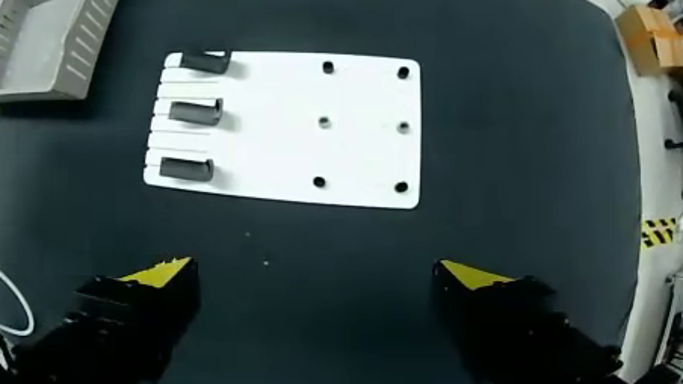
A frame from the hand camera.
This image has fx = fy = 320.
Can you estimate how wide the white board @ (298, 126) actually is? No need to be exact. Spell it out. Six inches.
